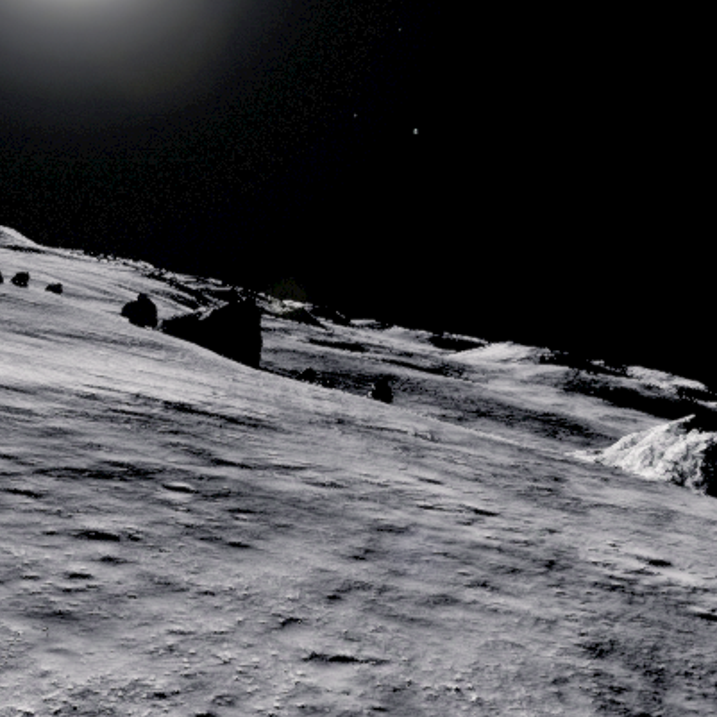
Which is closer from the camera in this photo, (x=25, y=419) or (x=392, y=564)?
(x=392, y=564)

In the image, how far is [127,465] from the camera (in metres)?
14.8

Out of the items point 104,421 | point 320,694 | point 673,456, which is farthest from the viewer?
point 673,456

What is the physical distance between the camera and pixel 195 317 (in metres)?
62.0

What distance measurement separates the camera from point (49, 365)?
2543 cm

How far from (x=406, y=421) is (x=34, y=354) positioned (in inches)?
802

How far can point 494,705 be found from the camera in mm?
8180

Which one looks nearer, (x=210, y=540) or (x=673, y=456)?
(x=210, y=540)

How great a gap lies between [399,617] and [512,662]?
2071 millimetres

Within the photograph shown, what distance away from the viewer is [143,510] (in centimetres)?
1213

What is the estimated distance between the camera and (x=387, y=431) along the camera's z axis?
29.7 metres

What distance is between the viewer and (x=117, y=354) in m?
33.5

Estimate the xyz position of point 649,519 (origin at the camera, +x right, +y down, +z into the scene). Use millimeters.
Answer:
(12128, 6875, 23688)

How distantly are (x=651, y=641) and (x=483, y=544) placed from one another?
185 inches

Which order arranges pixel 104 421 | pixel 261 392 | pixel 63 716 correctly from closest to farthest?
1. pixel 63 716
2. pixel 104 421
3. pixel 261 392

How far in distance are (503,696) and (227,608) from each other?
456cm

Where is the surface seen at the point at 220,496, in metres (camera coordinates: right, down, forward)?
(-3.53, 3.60, 14.23)

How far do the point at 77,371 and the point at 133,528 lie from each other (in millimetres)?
17132

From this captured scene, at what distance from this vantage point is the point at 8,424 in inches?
617

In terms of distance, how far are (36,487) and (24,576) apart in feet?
12.9

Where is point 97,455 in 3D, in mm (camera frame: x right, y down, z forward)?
(-7040, 2689, 15015)

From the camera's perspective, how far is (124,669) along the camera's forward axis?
6.94 metres

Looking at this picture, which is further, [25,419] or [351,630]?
[25,419]
